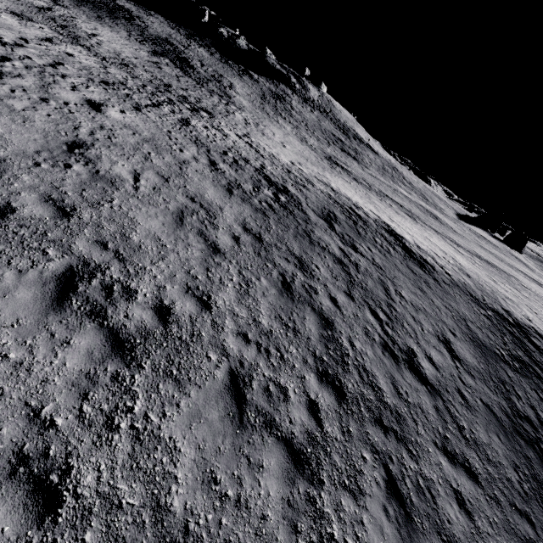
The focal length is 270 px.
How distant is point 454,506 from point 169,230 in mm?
10047

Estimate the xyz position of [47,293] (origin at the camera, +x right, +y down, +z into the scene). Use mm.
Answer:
(-4288, 431, 5207)

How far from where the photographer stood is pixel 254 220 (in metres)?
11.2

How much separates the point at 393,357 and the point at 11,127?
13.8 meters

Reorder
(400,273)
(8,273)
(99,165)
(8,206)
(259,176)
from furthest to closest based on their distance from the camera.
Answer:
(259,176)
(400,273)
(99,165)
(8,206)
(8,273)

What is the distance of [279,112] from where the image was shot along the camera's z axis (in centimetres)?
4759

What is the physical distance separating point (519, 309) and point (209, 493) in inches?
926

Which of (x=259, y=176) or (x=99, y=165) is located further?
(x=259, y=176)

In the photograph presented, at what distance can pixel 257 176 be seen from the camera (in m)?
15.3

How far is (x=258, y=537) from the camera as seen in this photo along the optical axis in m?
4.25

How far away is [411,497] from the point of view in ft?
19.4

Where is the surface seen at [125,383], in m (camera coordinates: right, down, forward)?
(-2.60, 1.98, 4.82)

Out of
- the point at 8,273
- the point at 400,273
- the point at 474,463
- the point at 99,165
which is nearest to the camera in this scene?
the point at 8,273

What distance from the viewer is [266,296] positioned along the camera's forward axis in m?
8.19

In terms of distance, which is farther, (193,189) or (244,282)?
(193,189)

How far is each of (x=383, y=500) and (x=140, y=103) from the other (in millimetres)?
20426

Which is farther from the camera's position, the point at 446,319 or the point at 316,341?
the point at 446,319

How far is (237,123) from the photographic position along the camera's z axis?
27078mm

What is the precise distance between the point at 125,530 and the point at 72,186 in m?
7.89

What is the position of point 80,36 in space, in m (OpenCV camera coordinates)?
(-17.30, -21.21, 24.55)

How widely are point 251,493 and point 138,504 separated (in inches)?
69.8

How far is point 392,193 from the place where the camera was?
137 feet

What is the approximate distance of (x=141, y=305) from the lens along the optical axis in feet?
19.7
